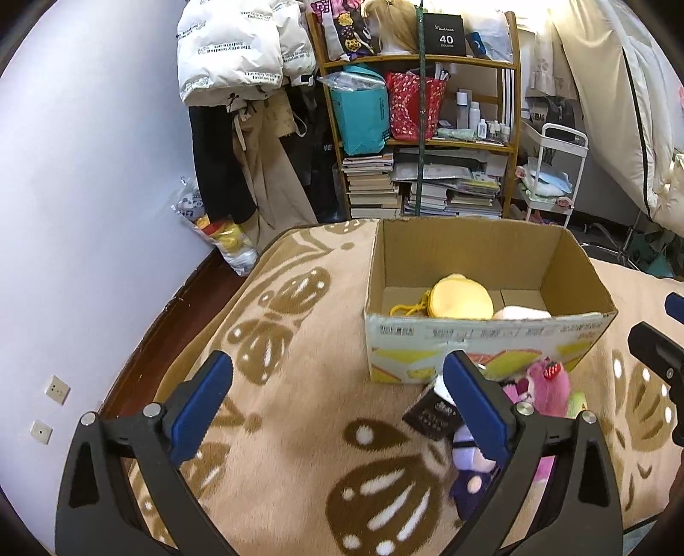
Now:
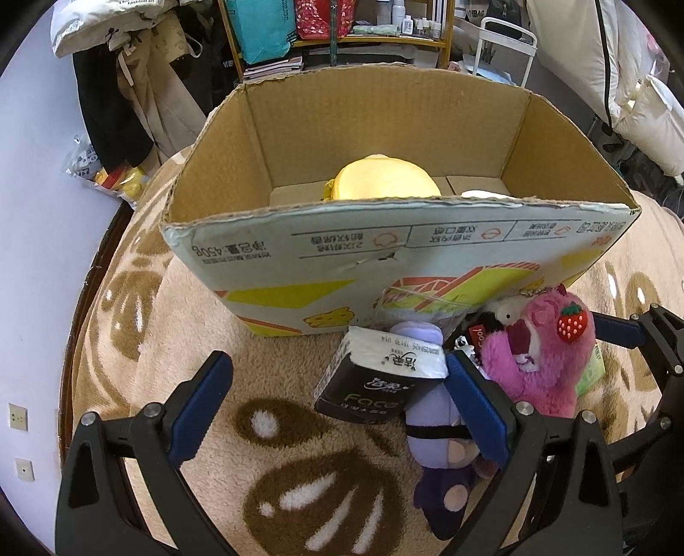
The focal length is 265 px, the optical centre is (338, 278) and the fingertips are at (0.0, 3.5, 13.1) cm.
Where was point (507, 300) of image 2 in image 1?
[523, 371]
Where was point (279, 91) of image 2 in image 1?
[403, 228]
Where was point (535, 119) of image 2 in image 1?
[563, 252]
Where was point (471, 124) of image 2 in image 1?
[520, 255]
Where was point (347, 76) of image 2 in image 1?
[445, 223]
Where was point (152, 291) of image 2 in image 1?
[283, 339]
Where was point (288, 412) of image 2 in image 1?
[381, 429]
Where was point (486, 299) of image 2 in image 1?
[511, 370]
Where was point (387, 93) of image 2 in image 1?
[468, 235]
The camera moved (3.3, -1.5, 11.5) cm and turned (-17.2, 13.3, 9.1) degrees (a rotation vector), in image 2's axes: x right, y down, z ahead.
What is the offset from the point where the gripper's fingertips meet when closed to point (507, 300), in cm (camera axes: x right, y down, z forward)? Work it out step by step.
In image 1: (523, 371)
Lens distortion: too large to triangulate
Depth: about 13.7 cm
Right of the camera: about 10.3 cm
Down from the camera: about 1.3 cm
From the fingertips = (right, down, depth) - fingertips = (10.3, 1.3, 13.7) - (0.0, 3.5, 13.1) = (10.3, -2.2, 0.6) cm
Would the fingertips close on that exact spot? no
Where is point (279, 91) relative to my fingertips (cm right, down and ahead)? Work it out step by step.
In image 1: (403, 228)
Lens distortion: too large to triangulate
Depth: about 14.7 cm
Right of the camera: about -4.1 cm
Down from the camera: about -13.1 cm
From the fingertips = (right, down, depth) - fingertips = (-4.1, -13.1, 14.7) - (0.0, 3.5, 13.1) = (-4.1, -16.6, 1.6) cm
Would the fingertips close on that exact spot? no
